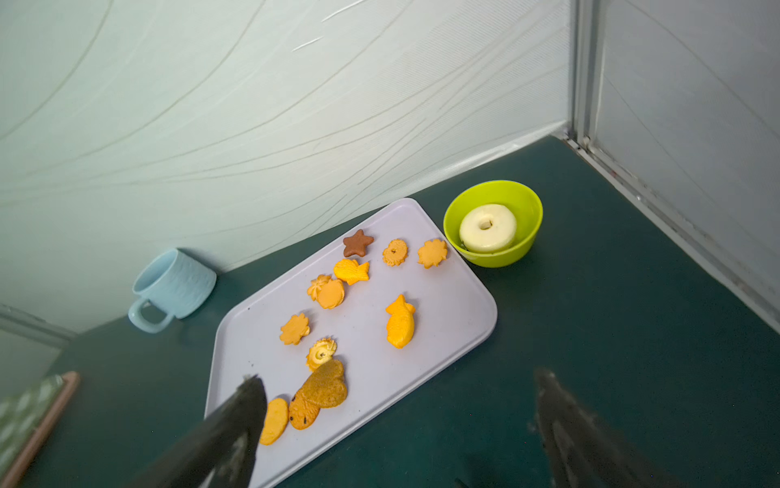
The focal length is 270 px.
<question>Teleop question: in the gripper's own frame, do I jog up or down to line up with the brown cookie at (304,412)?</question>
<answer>Down</answer>
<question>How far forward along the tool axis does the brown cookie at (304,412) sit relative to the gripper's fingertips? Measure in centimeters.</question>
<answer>About 13.5 centimeters</answer>
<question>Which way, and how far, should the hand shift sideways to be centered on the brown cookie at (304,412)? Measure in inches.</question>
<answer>Left 4.4 inches</answer>
